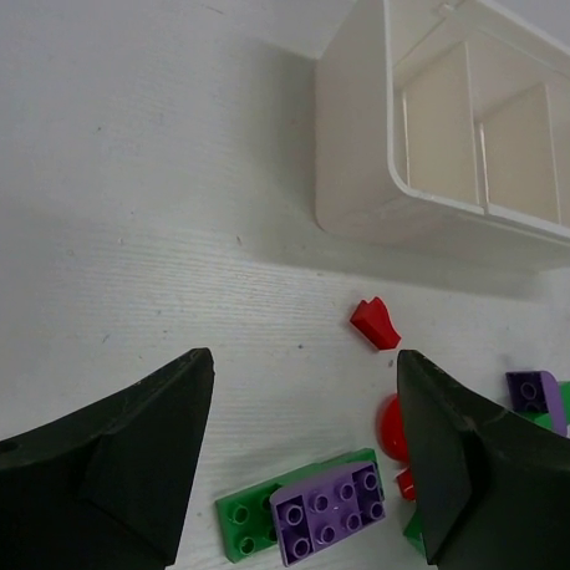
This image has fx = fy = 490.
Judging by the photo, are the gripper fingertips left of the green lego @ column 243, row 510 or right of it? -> Right.
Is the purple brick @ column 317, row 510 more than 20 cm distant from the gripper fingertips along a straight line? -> No.
